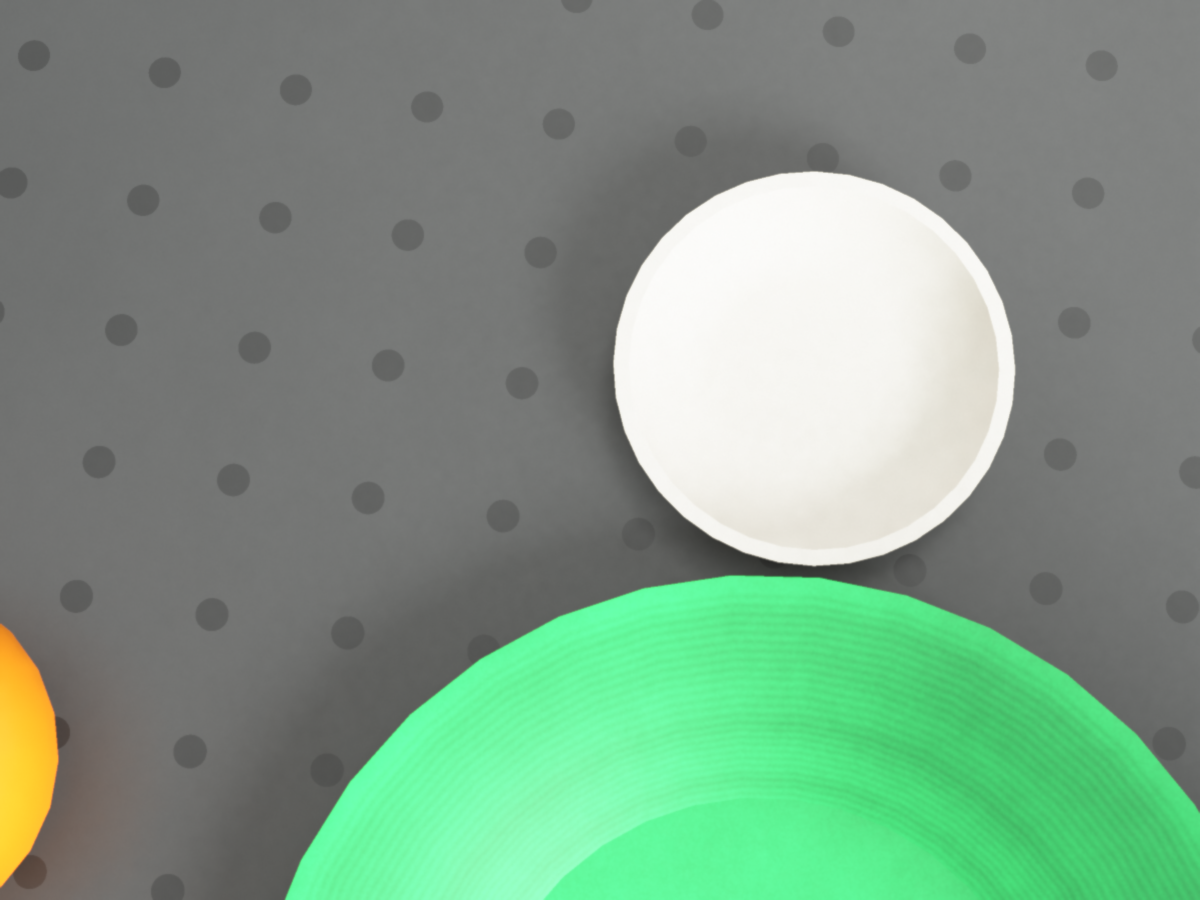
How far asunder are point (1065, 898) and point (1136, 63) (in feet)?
0.57

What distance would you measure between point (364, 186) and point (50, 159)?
2.57 inches

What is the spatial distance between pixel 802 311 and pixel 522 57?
3.12 inches

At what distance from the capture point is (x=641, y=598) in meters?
0.49

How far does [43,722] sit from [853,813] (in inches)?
6.17

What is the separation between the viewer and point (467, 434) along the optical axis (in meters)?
0.51

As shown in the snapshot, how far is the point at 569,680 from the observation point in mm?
487

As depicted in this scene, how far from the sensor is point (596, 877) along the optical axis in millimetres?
492

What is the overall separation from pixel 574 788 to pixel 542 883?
20mm

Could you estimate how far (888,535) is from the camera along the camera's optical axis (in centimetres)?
49.0

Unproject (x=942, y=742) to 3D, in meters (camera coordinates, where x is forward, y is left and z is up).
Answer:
(0.489, -0.067, -0.057)

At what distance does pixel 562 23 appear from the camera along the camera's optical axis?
0.53m

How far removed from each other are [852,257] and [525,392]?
0.236ft

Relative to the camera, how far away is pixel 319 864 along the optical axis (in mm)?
479

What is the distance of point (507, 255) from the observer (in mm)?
517

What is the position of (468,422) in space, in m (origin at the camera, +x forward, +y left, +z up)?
(0.511, 0.027, 0.006)

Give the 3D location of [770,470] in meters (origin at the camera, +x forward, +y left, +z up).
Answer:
(0.505, -0.034, -0.004)

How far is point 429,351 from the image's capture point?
1.684 ft
